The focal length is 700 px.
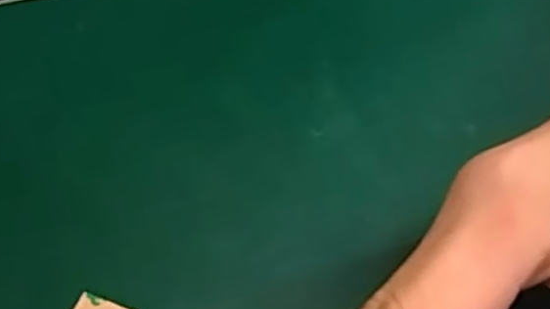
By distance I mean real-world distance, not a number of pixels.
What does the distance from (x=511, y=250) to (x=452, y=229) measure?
0.43 inches

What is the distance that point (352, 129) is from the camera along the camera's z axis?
20.2 cm

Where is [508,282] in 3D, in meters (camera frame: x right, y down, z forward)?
(0.043, 0.024, 0.132)

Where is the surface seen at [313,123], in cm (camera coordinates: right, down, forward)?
(1.1, -0.9, 20.1)

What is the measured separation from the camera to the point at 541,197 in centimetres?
13.3

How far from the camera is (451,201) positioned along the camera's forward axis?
141 millimetres

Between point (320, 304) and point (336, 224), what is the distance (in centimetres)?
2.6

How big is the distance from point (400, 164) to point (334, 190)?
2.1 centimetres

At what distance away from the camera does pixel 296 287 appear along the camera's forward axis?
0.17 m

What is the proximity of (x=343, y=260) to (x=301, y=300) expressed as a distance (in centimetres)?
1.6

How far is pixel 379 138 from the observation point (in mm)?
201

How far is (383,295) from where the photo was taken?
13.4cm

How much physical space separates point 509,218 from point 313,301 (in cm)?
5.2

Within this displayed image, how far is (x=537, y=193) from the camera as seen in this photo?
0.13m

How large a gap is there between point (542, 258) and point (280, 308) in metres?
0.06

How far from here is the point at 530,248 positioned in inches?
5.21

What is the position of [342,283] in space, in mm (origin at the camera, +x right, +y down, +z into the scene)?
(16, 31, 168)

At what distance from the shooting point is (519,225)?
0.435 ft
